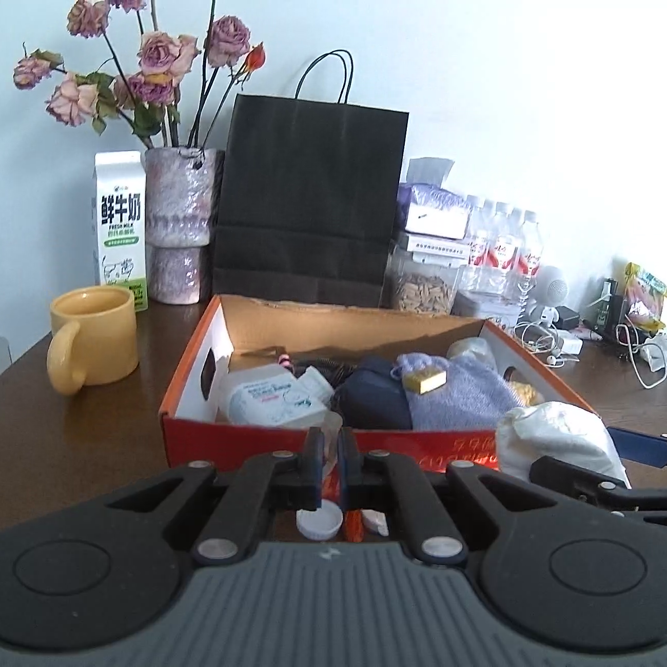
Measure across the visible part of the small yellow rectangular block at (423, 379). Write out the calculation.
True size ≈ 3.8 cm
Edge pixels: (403, 387), (445, 372)
Size in pixels = √((445 − 403)² + (387 − 372)²) = 45 px
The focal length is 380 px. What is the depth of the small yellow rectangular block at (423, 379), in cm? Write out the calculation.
Distance from the camera = focal length × true size ÷ size in pixels = 380 × 3.8 ÷ 45 = 32.1 cm
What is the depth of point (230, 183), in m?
0.50
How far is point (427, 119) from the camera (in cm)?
56.5
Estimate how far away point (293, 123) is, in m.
0.48
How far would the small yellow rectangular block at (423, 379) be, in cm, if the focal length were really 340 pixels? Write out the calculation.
Distance from the camera = focal length × true size ÷ size in pixels = 340 × 3.8 ÷ 45 = 28.7 cm
